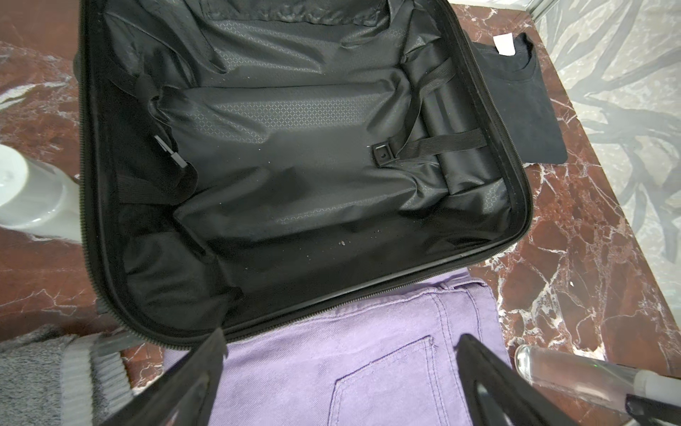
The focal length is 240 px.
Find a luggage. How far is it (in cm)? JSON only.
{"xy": [303, 170], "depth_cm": 28.9}
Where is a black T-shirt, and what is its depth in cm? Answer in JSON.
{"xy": [511, 74], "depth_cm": 42.5}
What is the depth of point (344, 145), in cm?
31.6
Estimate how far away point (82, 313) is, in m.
0.22
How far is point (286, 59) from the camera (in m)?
0.32
